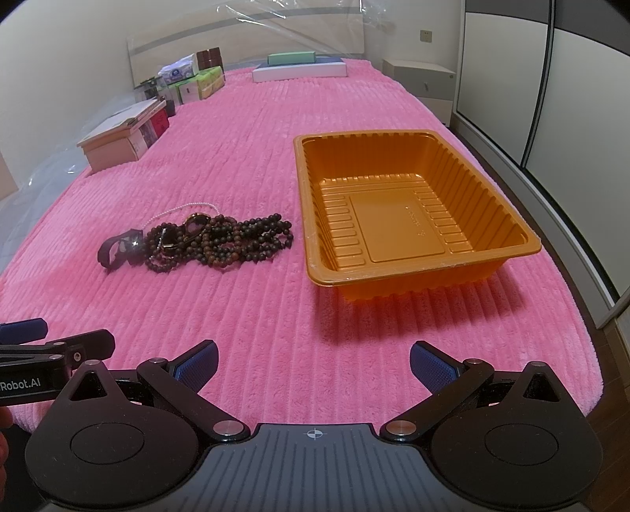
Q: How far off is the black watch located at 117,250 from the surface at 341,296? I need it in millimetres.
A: 290 mm
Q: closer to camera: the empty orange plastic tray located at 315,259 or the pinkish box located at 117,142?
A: The empty orange plastic tray
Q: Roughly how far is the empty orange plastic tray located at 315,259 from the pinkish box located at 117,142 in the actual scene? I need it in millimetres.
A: 605 mm
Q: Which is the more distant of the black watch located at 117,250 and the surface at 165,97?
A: The surface at 165,97
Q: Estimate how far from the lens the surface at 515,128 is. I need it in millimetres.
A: 1130 mm
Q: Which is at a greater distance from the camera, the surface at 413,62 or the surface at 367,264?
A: The surface at 413,62
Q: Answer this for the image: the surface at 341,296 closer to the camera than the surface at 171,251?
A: Yes
